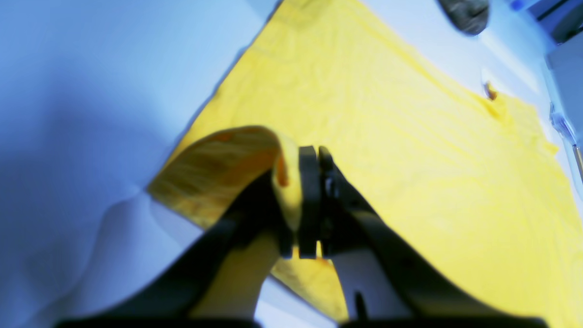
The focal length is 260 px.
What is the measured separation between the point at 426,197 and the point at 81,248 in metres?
0.315

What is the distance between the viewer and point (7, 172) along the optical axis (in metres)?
0.151

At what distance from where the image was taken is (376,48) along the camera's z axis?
1.202 ft

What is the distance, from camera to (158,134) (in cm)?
19.4

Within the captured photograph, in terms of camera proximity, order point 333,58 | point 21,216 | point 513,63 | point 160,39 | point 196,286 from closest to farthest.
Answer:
point 196,286 → point 21,216 → point 160,39 → point 333,58 → point 513,63

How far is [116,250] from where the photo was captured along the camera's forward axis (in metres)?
0.157

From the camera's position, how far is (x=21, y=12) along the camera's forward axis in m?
0.190

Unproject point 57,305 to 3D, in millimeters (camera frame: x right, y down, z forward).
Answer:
(-122, 74, 138)

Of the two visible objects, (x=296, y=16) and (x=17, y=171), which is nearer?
(x=17, y=171)

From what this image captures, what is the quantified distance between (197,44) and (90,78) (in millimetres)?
90

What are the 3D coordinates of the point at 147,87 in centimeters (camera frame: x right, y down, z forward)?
(-10.9, -5.8, 20.5)

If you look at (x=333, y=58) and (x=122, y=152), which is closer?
(x=122, y=152)

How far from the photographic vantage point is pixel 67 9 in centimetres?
20.6

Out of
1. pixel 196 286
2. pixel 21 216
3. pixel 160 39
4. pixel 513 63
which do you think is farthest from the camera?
pixel 513 63

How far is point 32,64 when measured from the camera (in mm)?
179

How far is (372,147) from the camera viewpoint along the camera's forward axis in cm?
28.6

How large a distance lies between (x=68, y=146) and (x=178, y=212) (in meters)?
0.077

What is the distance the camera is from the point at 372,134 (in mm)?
293

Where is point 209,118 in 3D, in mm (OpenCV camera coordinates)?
(-67, -37, 219)

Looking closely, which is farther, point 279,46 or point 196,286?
point 279,46

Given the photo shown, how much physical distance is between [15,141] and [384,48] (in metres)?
0.398

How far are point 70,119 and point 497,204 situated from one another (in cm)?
48.4

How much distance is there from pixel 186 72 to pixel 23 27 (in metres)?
0.106
